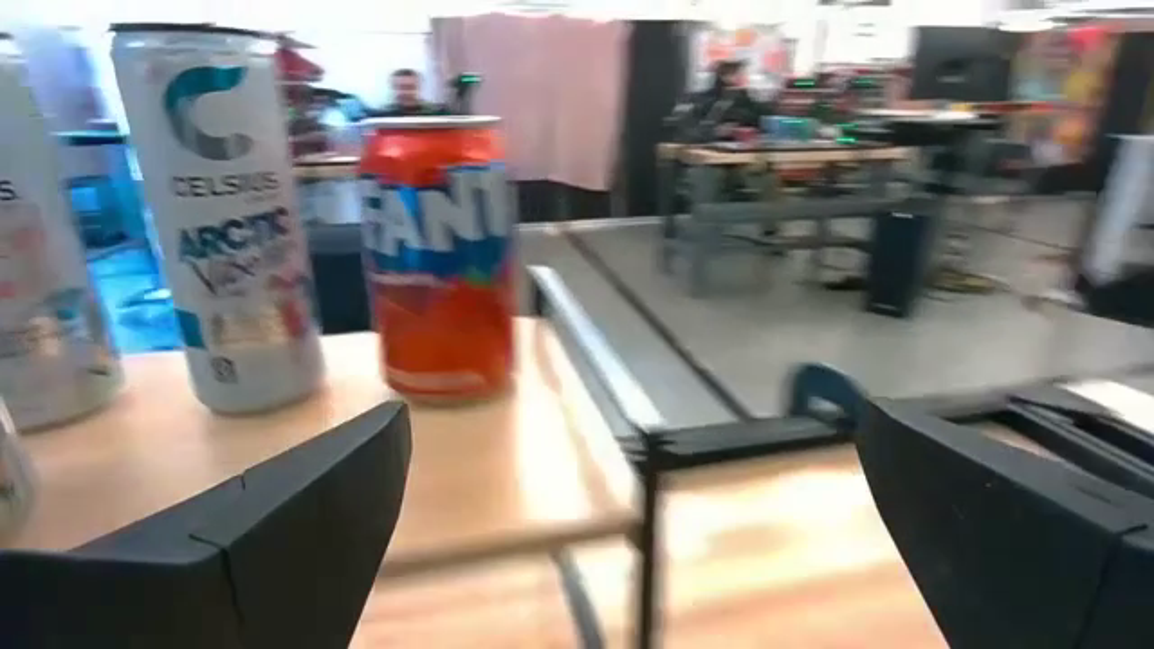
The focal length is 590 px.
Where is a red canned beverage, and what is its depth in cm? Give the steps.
Location: (435, 186)
Opposite edges: (431, 117), (448, 398)
Apparent span = √((448 - 431)² + (398 - 117)²) = 282 px
Real span ≈ 12.1 cm
Distance = focal length × real span / apparent span = 590 × 12.1 / 282 = 25.3 cm
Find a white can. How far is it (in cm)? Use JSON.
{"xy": [193, 69], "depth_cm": 20.7}
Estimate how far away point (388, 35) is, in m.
3.466
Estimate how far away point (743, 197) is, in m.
3.610
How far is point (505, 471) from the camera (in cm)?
21.8
